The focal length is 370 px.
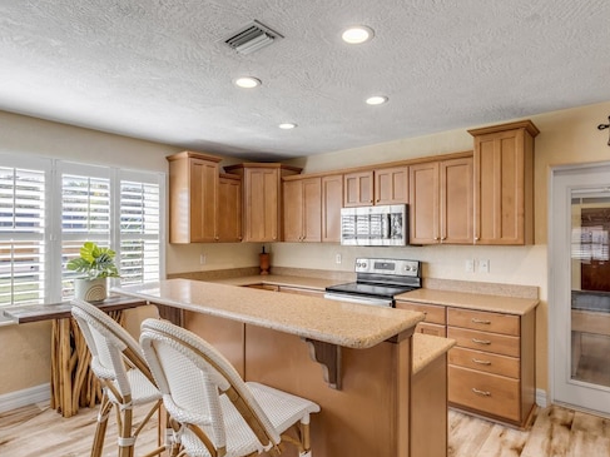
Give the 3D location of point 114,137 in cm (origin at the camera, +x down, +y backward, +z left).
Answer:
(-94, -395, 196)

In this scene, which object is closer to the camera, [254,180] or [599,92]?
[599,92]

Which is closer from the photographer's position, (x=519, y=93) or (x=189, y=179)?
(x=519, y=93)

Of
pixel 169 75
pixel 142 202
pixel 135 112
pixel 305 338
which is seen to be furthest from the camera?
pixel 142 202

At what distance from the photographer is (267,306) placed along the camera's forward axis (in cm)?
166

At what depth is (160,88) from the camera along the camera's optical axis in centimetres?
269

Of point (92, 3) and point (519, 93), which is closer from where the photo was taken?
point (92, 3)

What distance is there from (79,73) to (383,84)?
1995mm

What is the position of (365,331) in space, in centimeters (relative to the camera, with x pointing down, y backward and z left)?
(35, -126, -21)

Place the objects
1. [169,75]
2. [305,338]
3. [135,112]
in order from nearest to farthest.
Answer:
[305,338] < [169,75] < [135,112]

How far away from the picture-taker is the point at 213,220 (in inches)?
176

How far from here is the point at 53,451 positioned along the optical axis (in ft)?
8.54

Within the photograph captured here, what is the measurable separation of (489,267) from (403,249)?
0.91m

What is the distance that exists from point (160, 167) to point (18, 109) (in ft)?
4.53

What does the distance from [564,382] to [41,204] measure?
487 centimetres

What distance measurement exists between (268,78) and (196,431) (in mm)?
2087

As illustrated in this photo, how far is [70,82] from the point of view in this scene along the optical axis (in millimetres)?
2604

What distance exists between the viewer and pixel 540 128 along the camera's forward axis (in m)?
3.15

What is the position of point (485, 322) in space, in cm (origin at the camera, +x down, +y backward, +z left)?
(75, -287, -143)

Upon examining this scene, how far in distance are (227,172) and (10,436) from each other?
3316 millimetres

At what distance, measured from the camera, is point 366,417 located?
4.97ft

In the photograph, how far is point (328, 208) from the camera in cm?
439

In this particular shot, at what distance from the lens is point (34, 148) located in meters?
3.42
